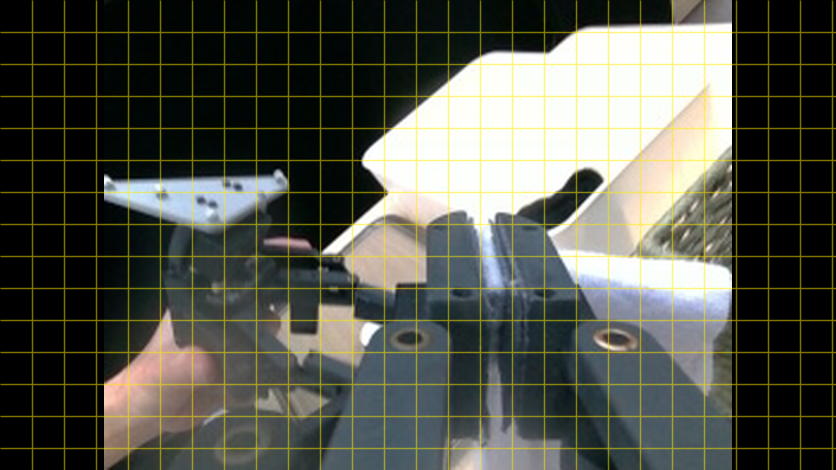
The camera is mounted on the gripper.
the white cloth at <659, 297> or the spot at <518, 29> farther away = the spot at <518, 29>
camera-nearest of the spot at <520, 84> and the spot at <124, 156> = the spot at <520, 84>
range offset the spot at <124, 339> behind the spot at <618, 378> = 1.24 m
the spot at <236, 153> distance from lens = 1.30 m
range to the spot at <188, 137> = 1.23 m
